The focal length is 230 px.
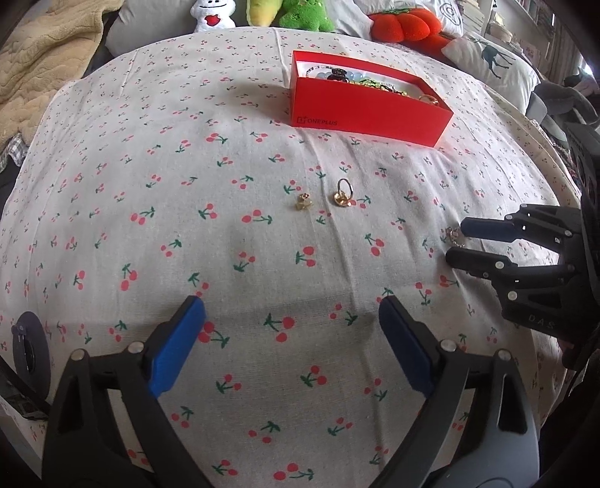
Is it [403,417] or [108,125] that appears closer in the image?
[403,417]

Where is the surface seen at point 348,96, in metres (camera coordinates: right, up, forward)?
(0.054, 0.129, 0.180)

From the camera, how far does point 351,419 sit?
82mm

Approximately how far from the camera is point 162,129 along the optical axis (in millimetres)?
187

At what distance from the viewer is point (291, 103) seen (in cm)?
21.1

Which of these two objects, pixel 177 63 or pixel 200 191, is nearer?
pixel 200 191

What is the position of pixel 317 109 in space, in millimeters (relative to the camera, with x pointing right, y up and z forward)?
(26, 120, 193)

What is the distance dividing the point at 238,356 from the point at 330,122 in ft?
0.693

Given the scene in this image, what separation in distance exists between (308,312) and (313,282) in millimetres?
18

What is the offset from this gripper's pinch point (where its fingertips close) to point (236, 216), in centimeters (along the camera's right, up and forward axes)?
(-3.4, 4.7, 1.2)

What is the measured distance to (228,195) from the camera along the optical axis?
0.150 m

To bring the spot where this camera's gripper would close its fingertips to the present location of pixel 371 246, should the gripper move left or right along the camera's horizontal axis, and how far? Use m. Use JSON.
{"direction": "right", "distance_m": 0.051}

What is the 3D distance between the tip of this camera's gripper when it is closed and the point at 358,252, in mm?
49

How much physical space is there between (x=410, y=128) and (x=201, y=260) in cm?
23.7

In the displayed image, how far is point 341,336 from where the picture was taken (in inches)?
4.16

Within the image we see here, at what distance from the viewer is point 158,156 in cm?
16.5

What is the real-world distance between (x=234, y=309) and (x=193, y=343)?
0.029 meters

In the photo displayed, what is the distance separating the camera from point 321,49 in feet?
1.065

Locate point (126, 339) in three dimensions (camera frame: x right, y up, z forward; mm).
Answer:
(-90, -57, 94)

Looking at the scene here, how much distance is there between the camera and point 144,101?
228mm

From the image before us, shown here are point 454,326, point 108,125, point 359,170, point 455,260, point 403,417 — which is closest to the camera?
point 403,417

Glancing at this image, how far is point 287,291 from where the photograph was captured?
11.9cm

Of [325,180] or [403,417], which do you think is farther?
[325,180]

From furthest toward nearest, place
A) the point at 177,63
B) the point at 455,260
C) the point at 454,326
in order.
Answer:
1. the point at 177,63
2. the point at 455,260
3. the point at 454,326

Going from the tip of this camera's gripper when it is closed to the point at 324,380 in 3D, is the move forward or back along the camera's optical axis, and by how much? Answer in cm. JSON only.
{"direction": "back", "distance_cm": 3.8}

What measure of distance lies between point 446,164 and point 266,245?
21.2 cm

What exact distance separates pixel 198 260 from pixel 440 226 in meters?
0.175
